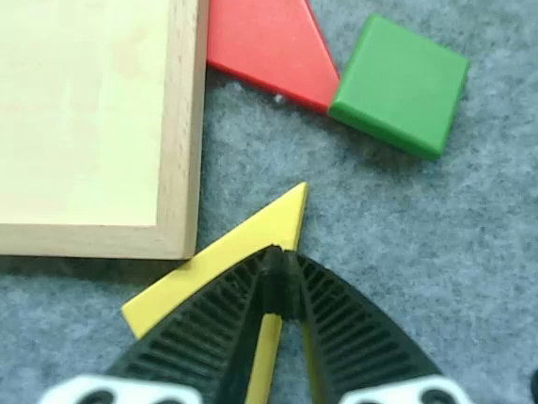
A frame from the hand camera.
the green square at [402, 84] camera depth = 12 centimetres.
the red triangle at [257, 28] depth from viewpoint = 14 centimetres.
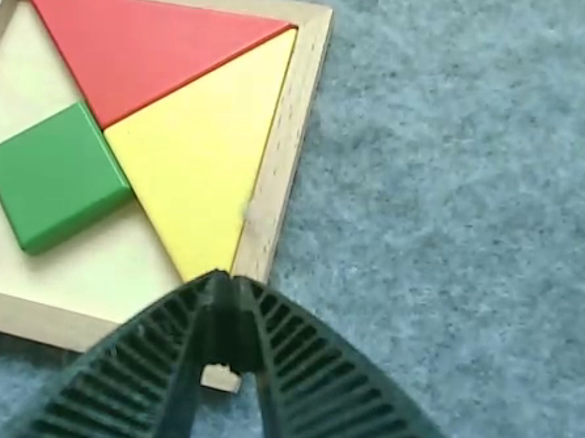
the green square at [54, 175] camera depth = 17 centimetres.
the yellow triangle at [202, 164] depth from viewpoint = 17 centimetres.
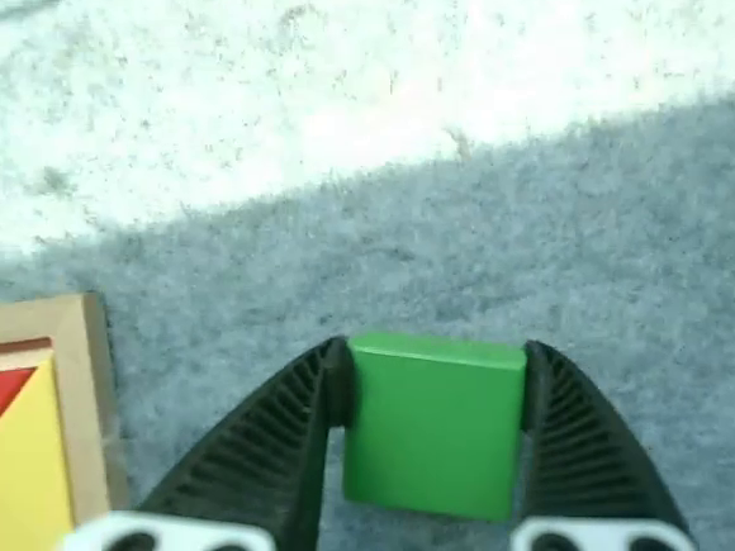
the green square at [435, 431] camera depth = 12 centimetres.
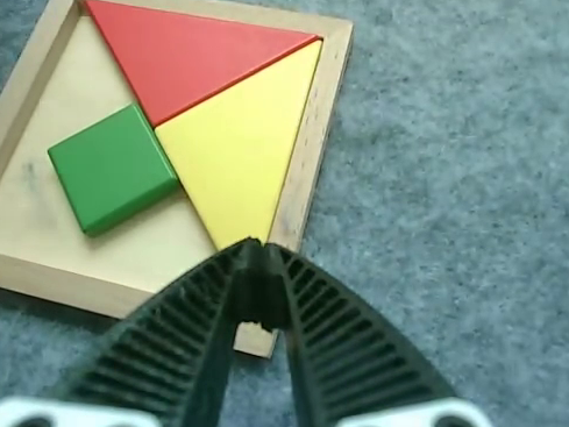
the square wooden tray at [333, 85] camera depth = 18 centimetres.
